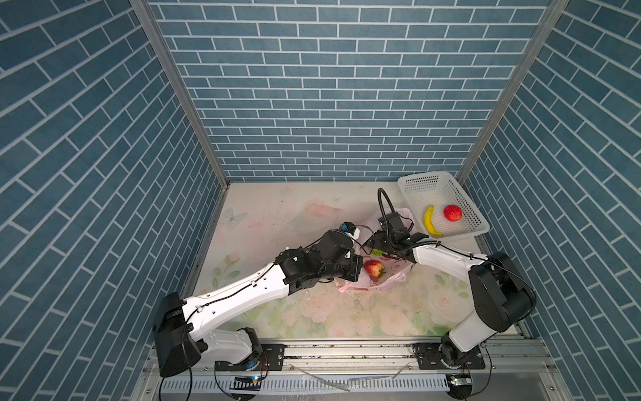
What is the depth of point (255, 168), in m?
1.220
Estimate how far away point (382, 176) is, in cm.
125.9
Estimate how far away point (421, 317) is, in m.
0.836
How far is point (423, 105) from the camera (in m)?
0.971
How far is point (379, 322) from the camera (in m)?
0.824
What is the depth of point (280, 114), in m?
0.996
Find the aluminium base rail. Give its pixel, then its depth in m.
(352, 356), 0.766 m
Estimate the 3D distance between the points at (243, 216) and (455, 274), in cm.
87.9
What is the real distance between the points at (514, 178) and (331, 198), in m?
0.734
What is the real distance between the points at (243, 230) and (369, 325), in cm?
64.4
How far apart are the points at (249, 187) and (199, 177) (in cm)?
23.5
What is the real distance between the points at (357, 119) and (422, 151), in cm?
35.5
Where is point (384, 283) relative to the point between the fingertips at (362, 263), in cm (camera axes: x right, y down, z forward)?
6.7, 6.1, 0.8
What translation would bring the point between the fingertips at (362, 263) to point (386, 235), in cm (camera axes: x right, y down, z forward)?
7.2, -8.3, 0.9
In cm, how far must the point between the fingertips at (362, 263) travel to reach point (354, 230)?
11.9
